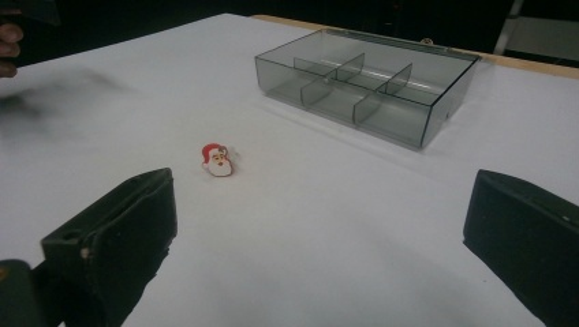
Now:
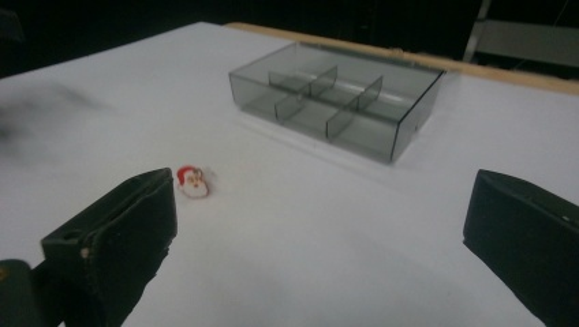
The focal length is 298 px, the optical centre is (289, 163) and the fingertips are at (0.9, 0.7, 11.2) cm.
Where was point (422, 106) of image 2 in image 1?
[453, 95]
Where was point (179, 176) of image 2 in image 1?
[204, 154]
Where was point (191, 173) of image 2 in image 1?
[216, 151]
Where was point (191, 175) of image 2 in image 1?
[217, 152]
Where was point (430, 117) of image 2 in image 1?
[462, 106]
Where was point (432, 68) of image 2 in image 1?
[466, 54]
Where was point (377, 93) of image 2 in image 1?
[405, 81]
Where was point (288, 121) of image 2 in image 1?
[314, 107]
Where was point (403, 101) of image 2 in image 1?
[433, 89]
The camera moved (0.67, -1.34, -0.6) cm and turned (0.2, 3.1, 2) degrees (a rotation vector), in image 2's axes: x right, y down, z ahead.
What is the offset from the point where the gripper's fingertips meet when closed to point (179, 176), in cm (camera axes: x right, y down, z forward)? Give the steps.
In image 1: (204, 154)
Lens distortion: small
Corrected for the turn = (204, 154) rotated by (-0.2, -3.1, -2) degrees = (186, 158)
Shift in y = 158 - 176 = -18 px
Pixels from centre = 158 - 163 = -5 px
Depth = (focal length · move down - pixels from centre · move ahead) / shift = (298 · (-1.34) - (-5) · (-0.6)) / (-18) = (-399.32 - 3) / (-18) = -402.32 / (-18) = 22.4 cm
Right of the camera = (x - centre x) · depth / focal length = (179 - 289) · 22.4 / 298 = -8.3 cm
Down from the camera = (y - centre y) · depth / focal length = (176 - 163) · 22.4 / 298 = 1.0 cm
Offset = (right, down, depth) - fingertips = (-8.3, 1.0, 22.4) - (0.9, 0.7, 11.2) = (-9.2, 0.3, 11.2) cm
Is that point where the fingertips would close? no
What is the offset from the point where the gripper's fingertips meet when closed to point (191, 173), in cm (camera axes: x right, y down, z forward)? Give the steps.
In image 1: (216, 151)
Lens distortion: small
Corrected for the turn = (216, 151) rotated by (-0.2, -3.1, -2) degrees = (198, 155)
Shift in y = 155 - 173 = -18 px
Pixels from centre = 155 - 163 = -8 px
Depth = (focal length · move down - pixels from centre · move ahead) / shift = (298 · (-1.34) - (-8) · (-0.6)) / (-18) = (-399.32 - 4.8) / (-18) = -404.12 / (-18) = 22.5 cm
Right of the camera = (x - centre x) · depth / focal length = (191 - 289) · 22.5 / 298 = -7.4 cm
Down from the camera = (y - centre y) · depth / focal length = (173 - 163) · 22.5 / 298 = 0.8 cm
Offset = (right, down, depth) - fingertips = (-7.4, 0.8, 22.5) - (0.9, 0.7, 11.2) = (-8.3, 0.1, 11.3) cm
Is that point where the fingertips would close? no
